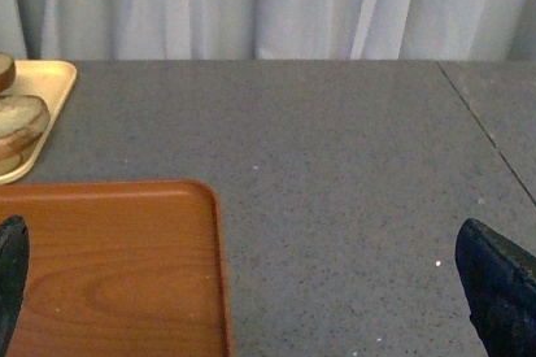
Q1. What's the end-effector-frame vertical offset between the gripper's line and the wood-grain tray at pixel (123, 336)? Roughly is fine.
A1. Offset is 23 centimetres down.

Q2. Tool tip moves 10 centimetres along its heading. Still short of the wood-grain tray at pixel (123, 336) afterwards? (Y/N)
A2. Y

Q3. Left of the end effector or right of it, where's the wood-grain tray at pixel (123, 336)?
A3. Left, as far as I can tell.

